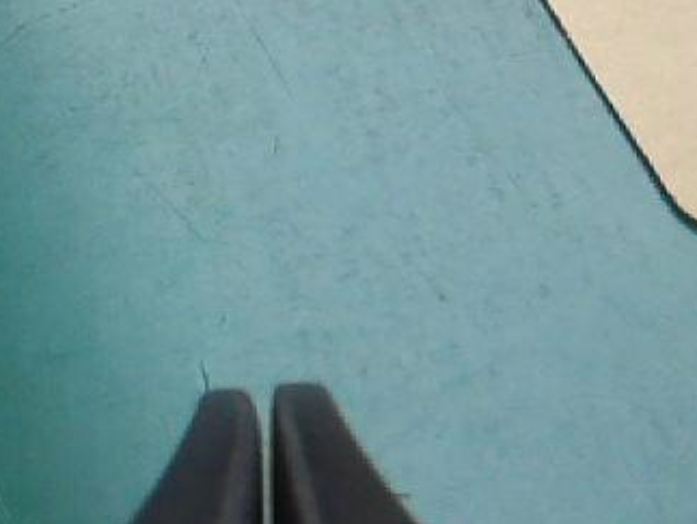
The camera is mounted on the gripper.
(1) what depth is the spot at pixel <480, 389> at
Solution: 0.273 m
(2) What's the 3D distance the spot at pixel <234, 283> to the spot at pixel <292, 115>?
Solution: 0.054 m
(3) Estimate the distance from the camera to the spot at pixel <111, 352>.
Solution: 0.275 m
